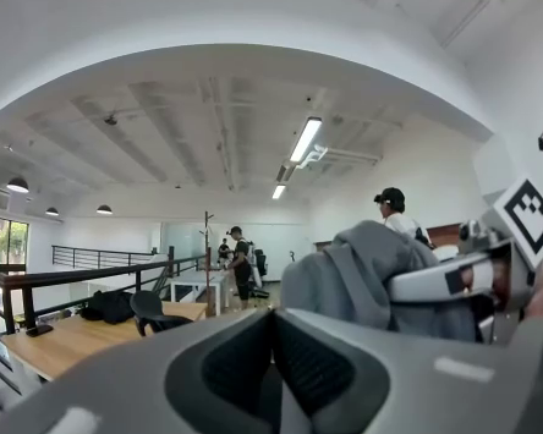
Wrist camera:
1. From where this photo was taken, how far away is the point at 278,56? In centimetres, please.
80.7
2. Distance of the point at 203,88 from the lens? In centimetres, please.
235.6
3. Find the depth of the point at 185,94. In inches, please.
103.2
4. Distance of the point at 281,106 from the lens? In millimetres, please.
2696
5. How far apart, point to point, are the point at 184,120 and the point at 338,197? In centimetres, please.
426.1
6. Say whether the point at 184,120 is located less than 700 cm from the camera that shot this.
Yes.
